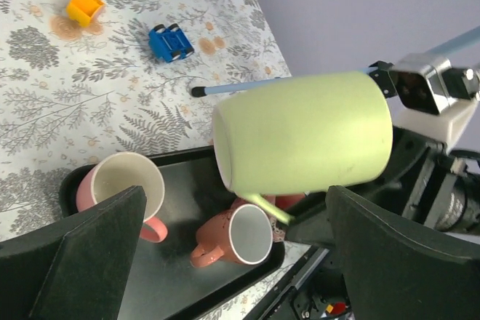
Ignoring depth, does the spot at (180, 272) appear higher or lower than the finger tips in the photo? lower
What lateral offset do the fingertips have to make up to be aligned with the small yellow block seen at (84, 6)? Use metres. 0.219 metres left
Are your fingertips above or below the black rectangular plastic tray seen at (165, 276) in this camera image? above
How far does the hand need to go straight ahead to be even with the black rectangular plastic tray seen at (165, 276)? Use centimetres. 6.3 centimetres
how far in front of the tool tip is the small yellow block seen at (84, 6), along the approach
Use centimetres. 35.1 centimetres
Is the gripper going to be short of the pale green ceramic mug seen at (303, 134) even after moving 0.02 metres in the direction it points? yes
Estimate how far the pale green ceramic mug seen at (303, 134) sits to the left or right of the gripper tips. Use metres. 0.037 metres right
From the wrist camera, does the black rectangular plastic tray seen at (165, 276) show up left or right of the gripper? left
